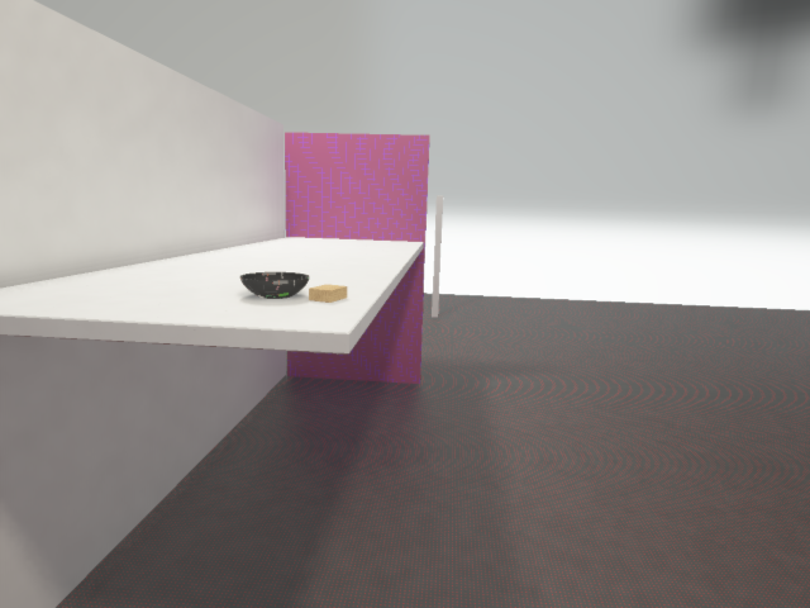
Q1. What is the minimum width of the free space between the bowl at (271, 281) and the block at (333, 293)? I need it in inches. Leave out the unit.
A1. 0.7

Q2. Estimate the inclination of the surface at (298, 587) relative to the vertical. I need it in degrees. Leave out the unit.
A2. 90

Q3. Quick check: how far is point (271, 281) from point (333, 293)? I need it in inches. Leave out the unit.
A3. 4.1

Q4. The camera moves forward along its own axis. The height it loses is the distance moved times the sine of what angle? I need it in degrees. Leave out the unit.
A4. 11

